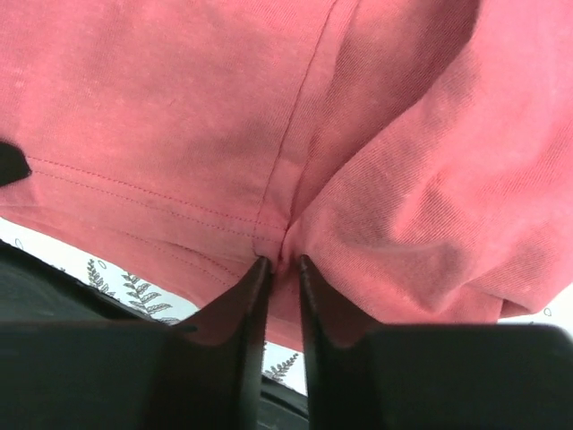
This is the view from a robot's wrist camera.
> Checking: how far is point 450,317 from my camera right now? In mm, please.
roughly 135mm
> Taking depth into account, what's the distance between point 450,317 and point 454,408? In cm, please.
roughly 11.9cm
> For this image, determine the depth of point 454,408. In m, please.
roughly 0.030m
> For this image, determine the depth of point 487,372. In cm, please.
roughly 3.1cm
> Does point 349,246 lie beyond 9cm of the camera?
yes
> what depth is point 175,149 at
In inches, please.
roughly 5.6in
